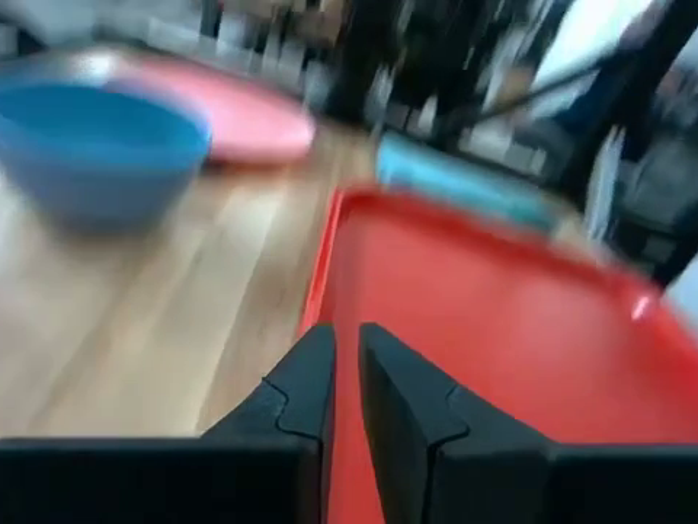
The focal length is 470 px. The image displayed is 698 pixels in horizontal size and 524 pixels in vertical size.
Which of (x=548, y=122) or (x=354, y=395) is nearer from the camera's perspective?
(x=354, y=395)

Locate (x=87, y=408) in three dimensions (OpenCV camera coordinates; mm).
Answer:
(-124, 70, 212)

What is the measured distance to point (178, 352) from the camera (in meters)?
0.26

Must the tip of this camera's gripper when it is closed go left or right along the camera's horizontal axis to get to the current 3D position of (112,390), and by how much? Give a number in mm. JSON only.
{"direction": "left", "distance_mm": 119}

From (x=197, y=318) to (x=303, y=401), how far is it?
0.24m

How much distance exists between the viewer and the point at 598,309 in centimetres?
47.7

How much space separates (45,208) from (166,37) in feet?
1.81

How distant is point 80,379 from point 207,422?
67 mm

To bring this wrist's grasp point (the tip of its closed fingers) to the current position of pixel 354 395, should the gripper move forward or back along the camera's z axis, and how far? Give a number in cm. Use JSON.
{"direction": "forward", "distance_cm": 16.8}

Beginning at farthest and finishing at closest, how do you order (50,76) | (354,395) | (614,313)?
(614,313) > (50,76) > (354,395)

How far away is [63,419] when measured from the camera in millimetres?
203

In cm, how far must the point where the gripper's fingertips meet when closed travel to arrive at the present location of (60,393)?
17.8

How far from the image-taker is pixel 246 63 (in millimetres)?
761

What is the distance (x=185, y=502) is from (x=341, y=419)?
235 millimetres

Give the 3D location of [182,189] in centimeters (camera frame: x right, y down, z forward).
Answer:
(-12.0, -5.2, 32.9)

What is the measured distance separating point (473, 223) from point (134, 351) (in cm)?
37.6

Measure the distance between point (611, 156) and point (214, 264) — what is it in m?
0.59

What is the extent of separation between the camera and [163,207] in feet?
1.06

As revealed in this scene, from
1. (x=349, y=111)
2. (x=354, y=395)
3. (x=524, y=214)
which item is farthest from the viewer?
(x=349, y=111)

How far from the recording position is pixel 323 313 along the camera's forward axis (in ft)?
1.06

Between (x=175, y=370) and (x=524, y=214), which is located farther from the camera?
(x=524, y=214)

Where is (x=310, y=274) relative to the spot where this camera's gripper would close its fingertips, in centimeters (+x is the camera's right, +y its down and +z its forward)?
(-3.1, -1.0, 25.5)

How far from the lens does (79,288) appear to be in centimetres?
27.0

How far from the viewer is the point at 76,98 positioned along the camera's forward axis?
350 millimetres

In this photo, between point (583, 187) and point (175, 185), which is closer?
point (175, 185)

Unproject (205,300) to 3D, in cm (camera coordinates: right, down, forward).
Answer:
(-9.4, 2.5, 30.1)

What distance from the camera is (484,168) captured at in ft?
2.41
